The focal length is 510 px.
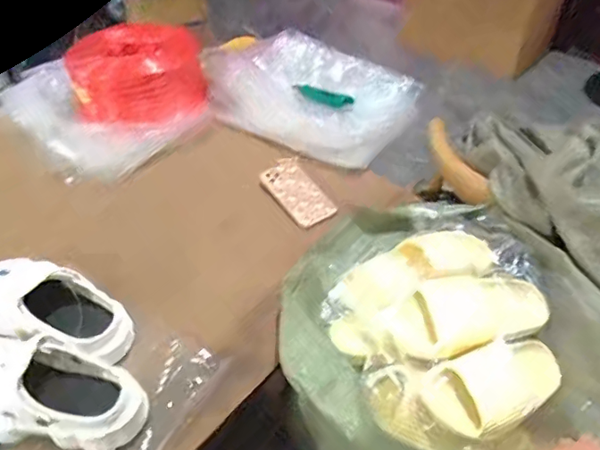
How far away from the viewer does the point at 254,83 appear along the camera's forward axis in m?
1.013

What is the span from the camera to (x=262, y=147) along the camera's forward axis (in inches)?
40.46

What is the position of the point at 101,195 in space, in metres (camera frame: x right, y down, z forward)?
(-0.382, -0.056, 0.982)

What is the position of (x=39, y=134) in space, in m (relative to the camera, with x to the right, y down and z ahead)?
(-0.534, -0.186, 1.048)

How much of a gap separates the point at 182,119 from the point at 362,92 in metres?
0.383

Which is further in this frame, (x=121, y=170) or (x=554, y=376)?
(x=121, y=170)

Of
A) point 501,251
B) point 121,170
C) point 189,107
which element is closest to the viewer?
point 501,251

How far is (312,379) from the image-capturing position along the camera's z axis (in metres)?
0.635

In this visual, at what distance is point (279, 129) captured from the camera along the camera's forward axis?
101.7cm

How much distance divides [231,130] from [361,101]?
0.279 meters

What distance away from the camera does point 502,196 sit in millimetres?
812

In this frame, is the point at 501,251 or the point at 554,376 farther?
the point at 501,251

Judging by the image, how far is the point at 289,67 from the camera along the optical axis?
116.1 cm

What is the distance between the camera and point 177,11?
216.4 centimetres

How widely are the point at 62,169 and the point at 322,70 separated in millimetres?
580

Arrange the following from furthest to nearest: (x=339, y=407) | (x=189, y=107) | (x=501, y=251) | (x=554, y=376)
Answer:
1. (x=189, y=107)
2. (x=501, y=251)
3. (x=554, y=376)
4. (x=339, y=407)

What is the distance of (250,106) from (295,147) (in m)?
0.135

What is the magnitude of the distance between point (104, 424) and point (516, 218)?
2.135 feet

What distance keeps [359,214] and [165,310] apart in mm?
361

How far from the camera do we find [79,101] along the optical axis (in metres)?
1.074

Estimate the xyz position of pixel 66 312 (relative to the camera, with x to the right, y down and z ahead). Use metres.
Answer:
(-0.315, 0.119, 0.690)

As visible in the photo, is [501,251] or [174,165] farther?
[174,165]

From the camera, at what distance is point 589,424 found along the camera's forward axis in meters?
0.636
